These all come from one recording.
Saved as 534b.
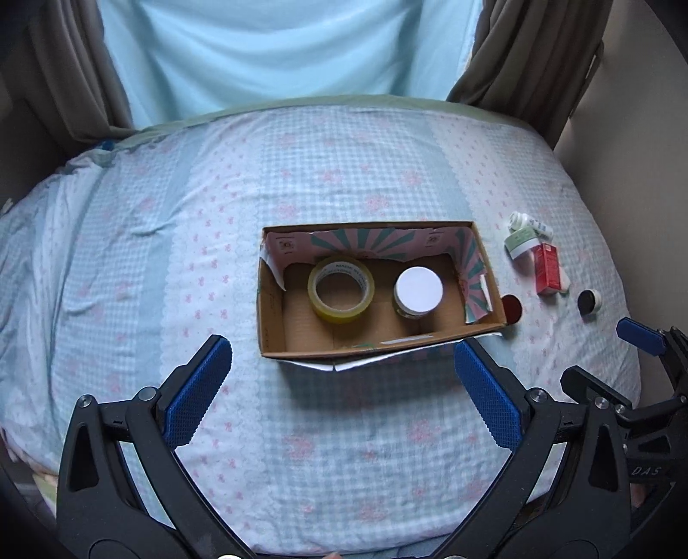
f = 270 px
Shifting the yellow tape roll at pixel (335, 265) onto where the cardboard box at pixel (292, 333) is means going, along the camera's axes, 0.063 m to the left, 0.100 m down and 0.021 m back.
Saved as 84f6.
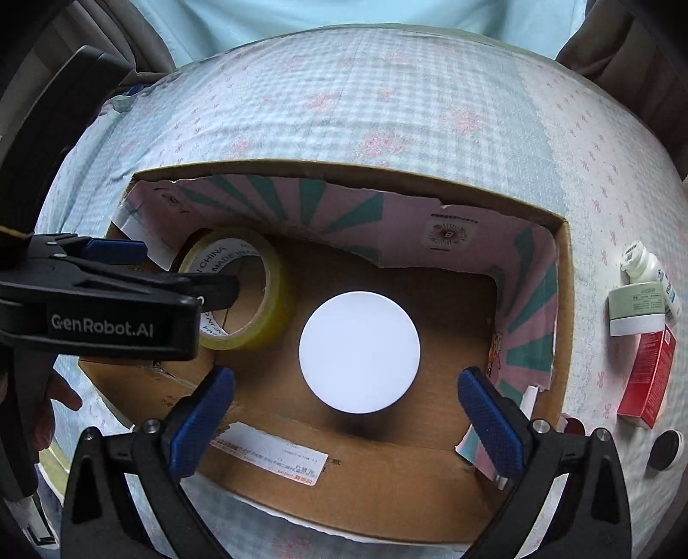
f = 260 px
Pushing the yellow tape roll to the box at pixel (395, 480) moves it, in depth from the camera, closer
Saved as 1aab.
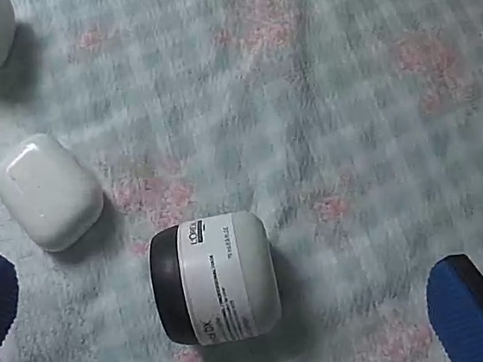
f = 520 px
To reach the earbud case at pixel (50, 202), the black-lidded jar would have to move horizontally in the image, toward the left.
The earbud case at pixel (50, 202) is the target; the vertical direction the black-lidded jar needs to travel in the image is up.
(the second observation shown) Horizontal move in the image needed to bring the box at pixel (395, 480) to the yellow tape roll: left.
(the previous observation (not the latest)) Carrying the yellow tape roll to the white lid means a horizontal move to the right in the frame.
